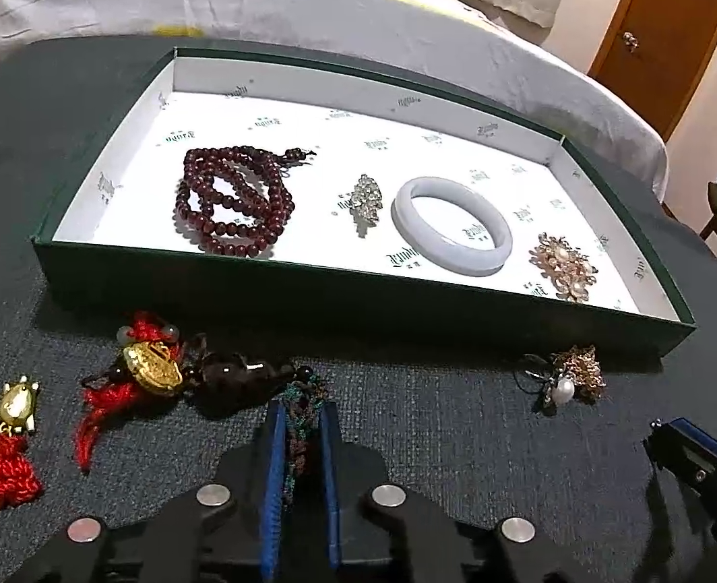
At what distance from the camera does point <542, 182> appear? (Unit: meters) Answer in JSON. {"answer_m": 0.311}
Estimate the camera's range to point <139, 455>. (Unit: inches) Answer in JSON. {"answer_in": 4.1}
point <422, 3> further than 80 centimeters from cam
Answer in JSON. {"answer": false}
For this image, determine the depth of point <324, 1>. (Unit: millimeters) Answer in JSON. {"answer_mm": 442}
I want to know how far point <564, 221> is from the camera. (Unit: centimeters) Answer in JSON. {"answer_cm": 27.9}
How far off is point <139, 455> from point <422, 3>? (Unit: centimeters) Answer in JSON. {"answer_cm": 62.3}
